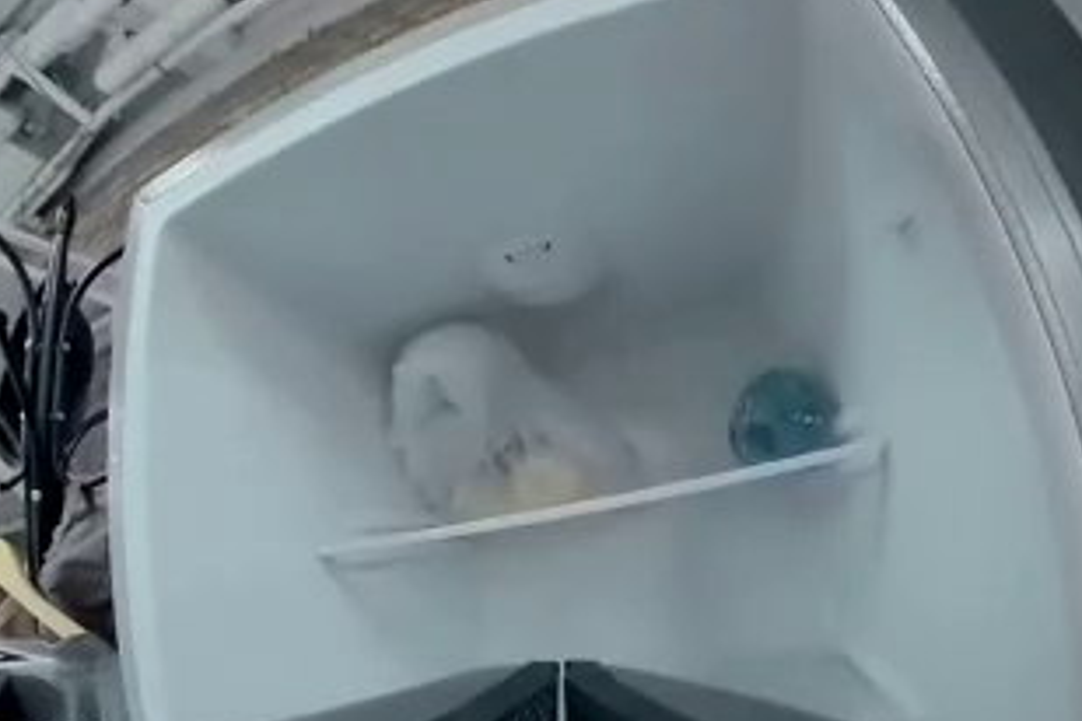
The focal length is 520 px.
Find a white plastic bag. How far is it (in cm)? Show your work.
Position in the image: (484, 439)
Edges: (397, 364), (560, 502)
Size in pixels = √((560 − 397)² + (502 − 364)²) = 214 px
True size ≈ 21.0 cm
Depth = focal length × true size ÷ size in pixels = 520 × 21.0 ÷ 214 = 51.0 cm
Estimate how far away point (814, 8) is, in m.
0.21
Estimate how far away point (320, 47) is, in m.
1.09
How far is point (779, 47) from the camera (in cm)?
23.7
